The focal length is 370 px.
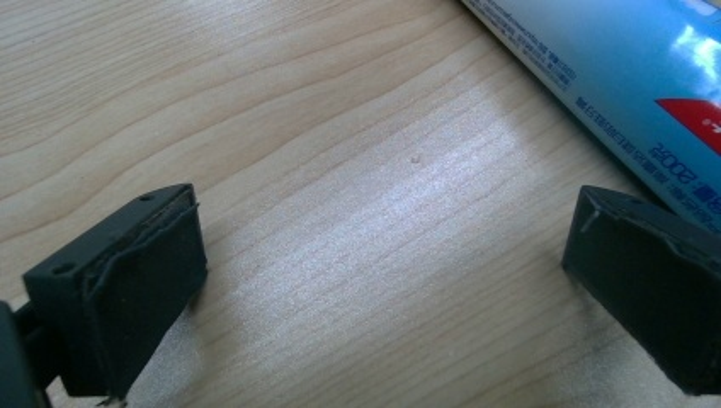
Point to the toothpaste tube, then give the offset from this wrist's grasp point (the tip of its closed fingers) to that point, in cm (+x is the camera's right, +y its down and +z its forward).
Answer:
(628, 77), offset (5.9, -3.5, -1.8)

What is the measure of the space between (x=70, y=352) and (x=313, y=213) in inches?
2.41

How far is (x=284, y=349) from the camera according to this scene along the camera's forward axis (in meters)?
0.092

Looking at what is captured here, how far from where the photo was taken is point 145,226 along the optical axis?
6.7 cm

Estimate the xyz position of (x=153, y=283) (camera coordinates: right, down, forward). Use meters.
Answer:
(-0.038, 0.015, 0.068)

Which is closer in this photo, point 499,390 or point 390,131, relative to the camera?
point 499,390

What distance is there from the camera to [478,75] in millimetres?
124

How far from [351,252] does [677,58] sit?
93mm

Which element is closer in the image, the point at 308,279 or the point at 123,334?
the point at 123,334

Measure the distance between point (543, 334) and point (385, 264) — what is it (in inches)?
1.74

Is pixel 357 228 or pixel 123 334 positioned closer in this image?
pixel 123 334

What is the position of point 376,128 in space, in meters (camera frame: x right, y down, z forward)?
(0.005, -0.024, 0.115)

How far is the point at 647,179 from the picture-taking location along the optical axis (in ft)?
0.330

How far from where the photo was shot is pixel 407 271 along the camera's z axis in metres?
0.099

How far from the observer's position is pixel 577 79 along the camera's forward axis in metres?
0.104

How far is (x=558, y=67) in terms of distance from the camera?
0.352 ft

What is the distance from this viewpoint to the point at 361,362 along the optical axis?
0.091 meters
